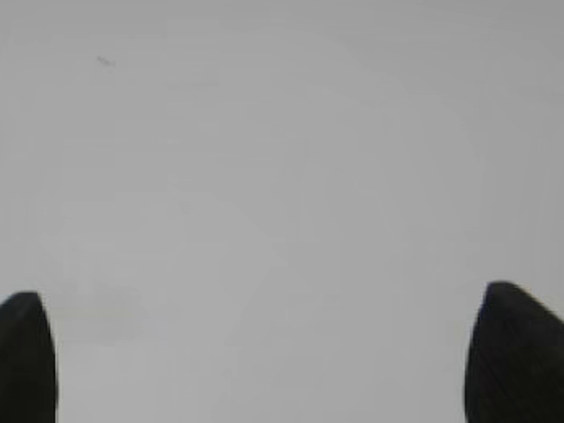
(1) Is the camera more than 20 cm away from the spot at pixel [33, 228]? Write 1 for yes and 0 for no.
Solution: 1
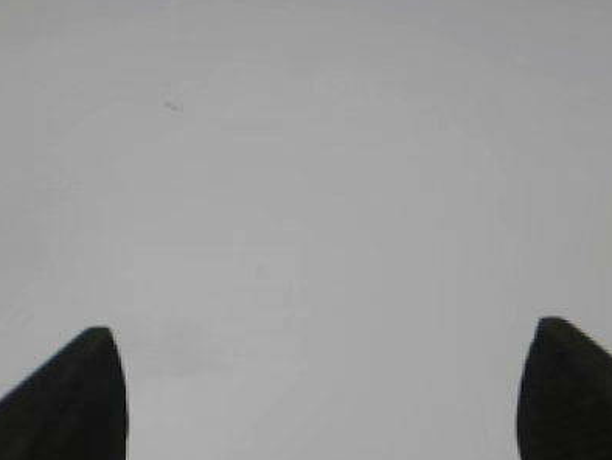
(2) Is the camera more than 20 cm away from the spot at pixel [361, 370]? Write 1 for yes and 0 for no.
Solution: 1
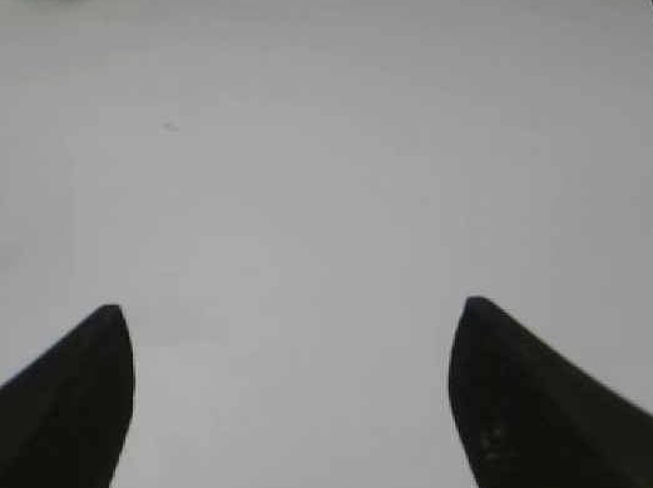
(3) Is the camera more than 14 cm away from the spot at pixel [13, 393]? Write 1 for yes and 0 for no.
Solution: 0
